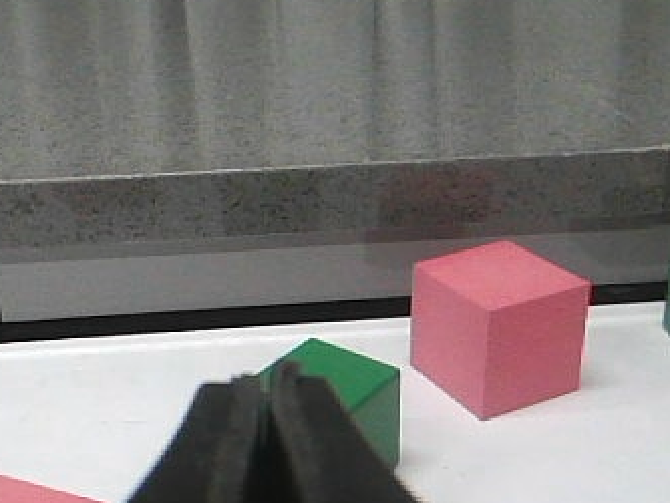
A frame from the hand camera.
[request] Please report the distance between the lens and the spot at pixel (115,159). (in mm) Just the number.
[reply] 534
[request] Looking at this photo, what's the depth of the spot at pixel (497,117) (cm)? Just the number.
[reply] 60.2
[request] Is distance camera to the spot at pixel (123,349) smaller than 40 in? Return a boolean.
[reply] True
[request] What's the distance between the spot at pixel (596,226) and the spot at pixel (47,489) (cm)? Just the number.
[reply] 35.1
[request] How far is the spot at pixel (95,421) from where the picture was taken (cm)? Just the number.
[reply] 47.0
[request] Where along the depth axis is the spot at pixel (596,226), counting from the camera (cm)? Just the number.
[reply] 56.6
